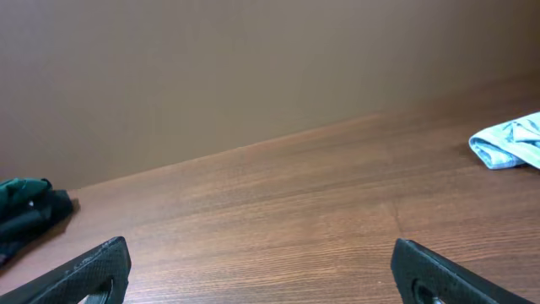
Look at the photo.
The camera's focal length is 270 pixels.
With respect to the fingers, the pale blue-and-white striped garment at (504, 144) is located on the right.
In camera coordinates, the pale blue-and-white striped garment has a depth of 34 cm.
